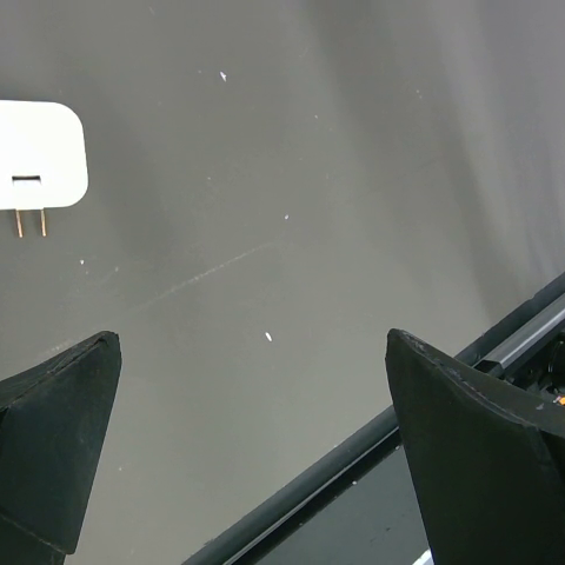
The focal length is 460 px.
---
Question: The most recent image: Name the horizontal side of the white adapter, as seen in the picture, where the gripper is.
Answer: Right.

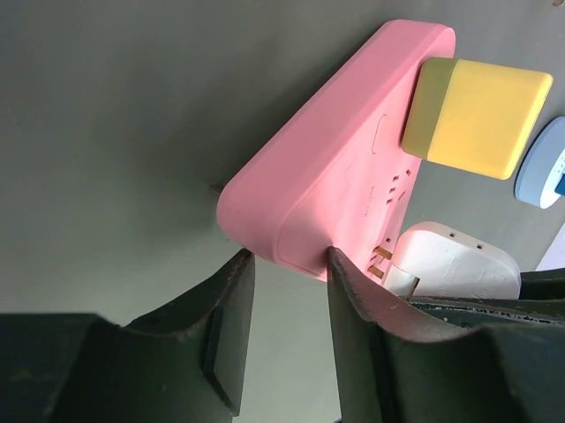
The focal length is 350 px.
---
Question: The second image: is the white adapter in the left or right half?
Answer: Right.

